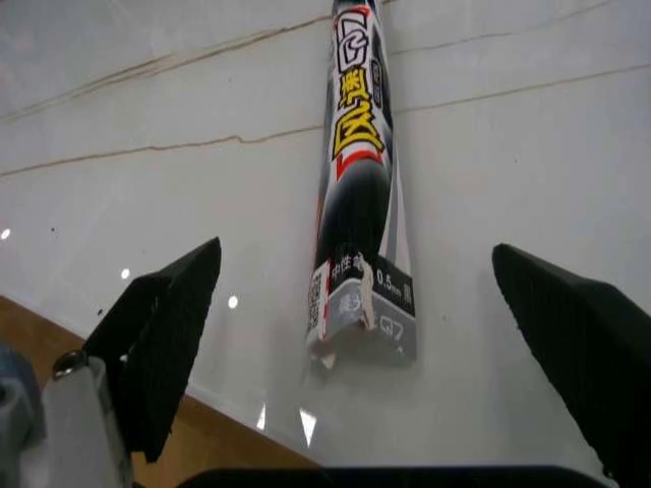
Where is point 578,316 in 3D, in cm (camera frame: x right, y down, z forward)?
(6.5, 1.3, 8.2)

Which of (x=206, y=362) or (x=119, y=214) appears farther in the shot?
(x=119, y=214)

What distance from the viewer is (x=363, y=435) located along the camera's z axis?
0.116 metres

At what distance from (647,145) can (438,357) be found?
4.33 inches

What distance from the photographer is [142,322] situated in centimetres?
7.8

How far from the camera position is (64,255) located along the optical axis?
0.706 ft

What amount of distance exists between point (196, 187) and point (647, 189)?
0.220 meters

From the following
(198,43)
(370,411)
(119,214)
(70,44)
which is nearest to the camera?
(370,411)

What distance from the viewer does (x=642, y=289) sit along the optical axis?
11.0cm

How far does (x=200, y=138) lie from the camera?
0.756ft

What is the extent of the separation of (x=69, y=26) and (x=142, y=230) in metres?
0.378

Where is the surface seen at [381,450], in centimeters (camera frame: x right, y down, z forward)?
(2.1, 5.2, 11.2)

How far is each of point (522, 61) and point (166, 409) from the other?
202 mm

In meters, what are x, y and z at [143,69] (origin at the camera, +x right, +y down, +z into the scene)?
(-0.168, -0.125, 0.309)

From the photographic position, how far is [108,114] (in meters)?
0.289

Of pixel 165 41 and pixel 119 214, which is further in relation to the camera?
pixel 165 41

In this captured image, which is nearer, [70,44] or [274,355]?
[274,355]

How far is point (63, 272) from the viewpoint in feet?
0.681

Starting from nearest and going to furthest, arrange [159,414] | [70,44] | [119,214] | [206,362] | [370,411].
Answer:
[159,414] → [370,411] → [206,362] → [119,214] → [70,44]

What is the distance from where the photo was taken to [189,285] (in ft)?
0.316

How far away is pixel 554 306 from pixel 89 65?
1.436 feet

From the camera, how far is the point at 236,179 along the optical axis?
0.655ft

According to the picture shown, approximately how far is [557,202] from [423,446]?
0.092m
